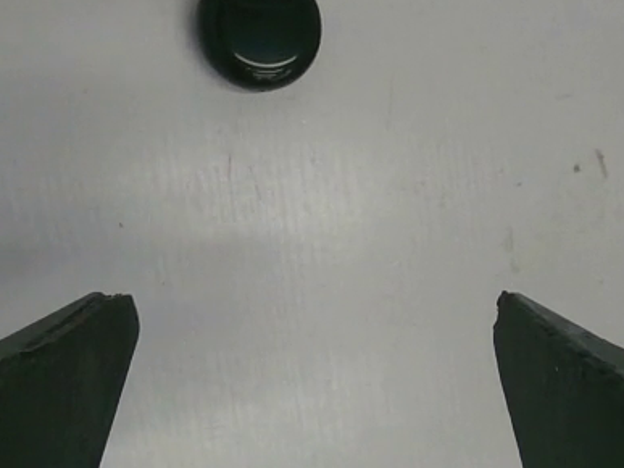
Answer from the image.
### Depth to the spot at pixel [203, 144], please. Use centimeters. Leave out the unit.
25.1

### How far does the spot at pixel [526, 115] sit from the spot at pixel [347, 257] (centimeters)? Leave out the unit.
11.3

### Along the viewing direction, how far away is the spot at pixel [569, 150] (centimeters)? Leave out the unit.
31.3

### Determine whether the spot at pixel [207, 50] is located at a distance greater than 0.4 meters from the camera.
No.

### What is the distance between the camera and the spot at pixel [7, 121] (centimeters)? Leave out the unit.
22.6

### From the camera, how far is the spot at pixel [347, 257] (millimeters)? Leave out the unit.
275

